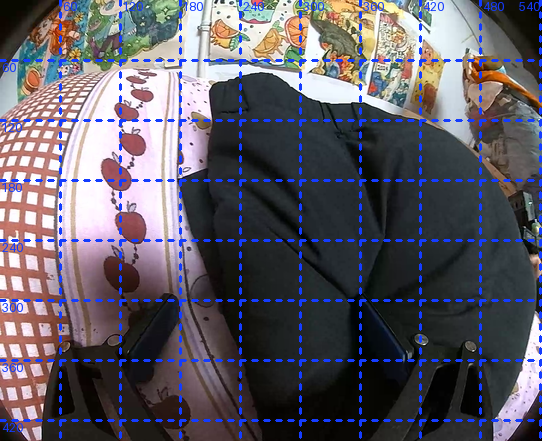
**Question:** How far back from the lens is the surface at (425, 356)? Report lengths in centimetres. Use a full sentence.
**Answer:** Seen from the camera, the surface at (425, 356) lies at a depth of 5.0 centimetres.

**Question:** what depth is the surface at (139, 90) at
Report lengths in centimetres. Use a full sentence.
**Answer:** The estimated depth of the surface at (139, 90) from the camera is 11.0 centimetres.

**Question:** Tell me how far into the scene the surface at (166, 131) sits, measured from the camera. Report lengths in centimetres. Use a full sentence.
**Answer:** Relative to the camera, the surface at (166, 131) sits at a depth of 11.2 centimetres.

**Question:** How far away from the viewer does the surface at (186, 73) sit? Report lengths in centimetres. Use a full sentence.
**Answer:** The surface at (186, 73) sits 34.7 centimetres from the camera.

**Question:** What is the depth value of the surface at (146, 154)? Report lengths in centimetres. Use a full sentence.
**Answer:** The image puts the surface at (146, 154) at a depth of 9.5 centimetres.

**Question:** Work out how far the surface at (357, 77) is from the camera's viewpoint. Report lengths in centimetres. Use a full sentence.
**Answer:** From where the picture was taken, the surface at (357, 77) is about 49.1 centimetres away.

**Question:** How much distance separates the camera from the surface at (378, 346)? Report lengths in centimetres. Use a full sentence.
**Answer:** The surface at (378, 346) lies at roughly 7.4 centimetres from the camera.

